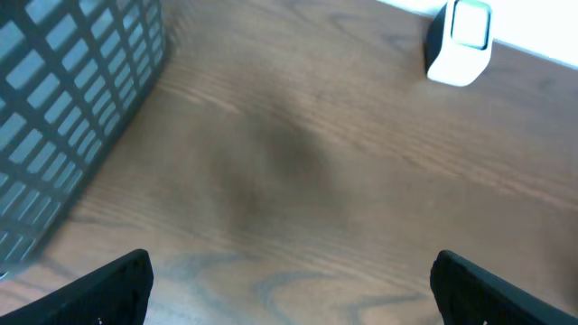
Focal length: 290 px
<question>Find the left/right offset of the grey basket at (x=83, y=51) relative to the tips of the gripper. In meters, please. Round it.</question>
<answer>left by 0.16 metres</answer>
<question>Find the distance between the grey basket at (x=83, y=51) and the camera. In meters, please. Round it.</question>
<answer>about 0.23 metres</answer>
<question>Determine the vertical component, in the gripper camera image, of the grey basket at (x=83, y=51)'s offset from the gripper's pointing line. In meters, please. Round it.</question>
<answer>up by 0.05 metres</answer>
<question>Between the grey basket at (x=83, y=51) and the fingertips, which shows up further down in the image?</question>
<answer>the fingertips</answer>
